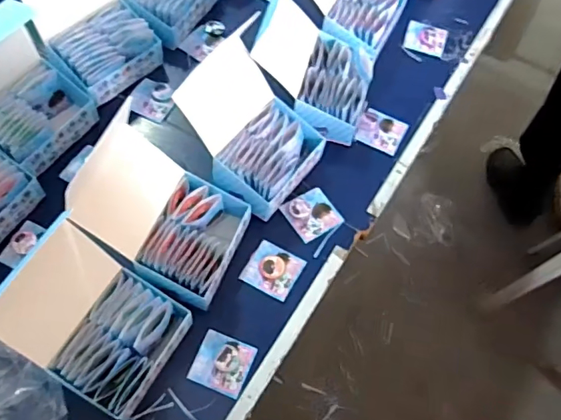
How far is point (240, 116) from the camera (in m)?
0.63
